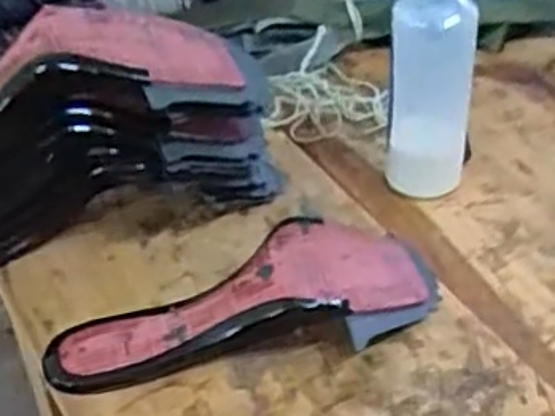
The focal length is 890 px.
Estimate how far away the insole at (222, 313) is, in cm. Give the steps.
Edge pixels: (45, 347), (436, 283)
Actual size ≈ 23.8 cm
Apparent size = √((436 − 45)² + (347 − 283)²) = 396 px
Depth = focal length × actual size / apparent size = 890 × 23.8 / 396 = 53.5 cm
